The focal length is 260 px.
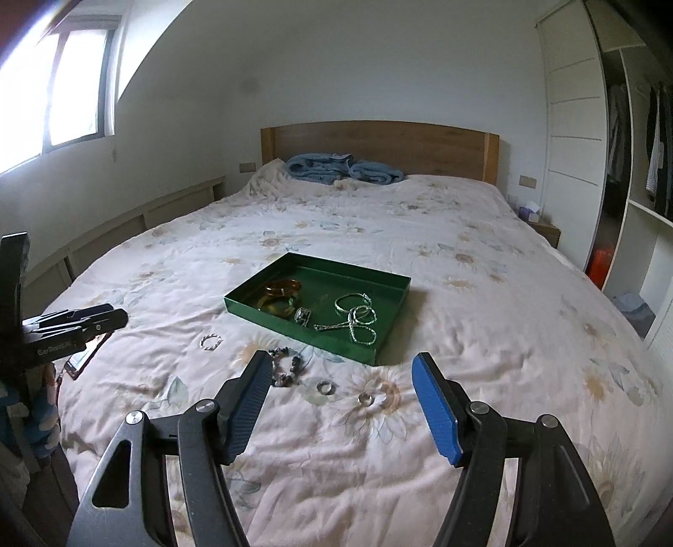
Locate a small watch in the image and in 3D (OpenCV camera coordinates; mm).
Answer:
(303, 314), at (-69, 49, 444)

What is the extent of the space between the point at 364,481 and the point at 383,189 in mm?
1468

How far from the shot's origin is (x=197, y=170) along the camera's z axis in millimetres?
1739

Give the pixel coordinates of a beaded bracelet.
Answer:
(288,366)

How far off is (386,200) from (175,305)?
3.695ft

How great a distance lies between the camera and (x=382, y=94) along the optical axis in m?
1.54

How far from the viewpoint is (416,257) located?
2.174 feet

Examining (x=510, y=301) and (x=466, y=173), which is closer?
(x=510, y=301)

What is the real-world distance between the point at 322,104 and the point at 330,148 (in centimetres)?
39.7

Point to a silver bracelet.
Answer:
(210, 341)

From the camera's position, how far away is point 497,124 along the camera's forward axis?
1432mm

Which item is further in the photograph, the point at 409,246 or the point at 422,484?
the point at 409,246

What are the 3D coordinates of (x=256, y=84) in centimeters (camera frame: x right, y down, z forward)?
(-74.4, -173.4, 162.9)

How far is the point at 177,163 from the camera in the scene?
1.50 m

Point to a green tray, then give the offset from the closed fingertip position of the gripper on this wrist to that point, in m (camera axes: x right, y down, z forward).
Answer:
[295,269], offset (-0.115, -0.076, 0.480)

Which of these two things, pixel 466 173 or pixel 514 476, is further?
pixel 466 173

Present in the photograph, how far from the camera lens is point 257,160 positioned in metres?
1.97

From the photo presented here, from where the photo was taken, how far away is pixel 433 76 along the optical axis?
1.38 m

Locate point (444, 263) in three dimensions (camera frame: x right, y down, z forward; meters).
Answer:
(0.261, -0.060, 0.631)

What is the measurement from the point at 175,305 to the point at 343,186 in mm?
1288

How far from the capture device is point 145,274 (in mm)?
599
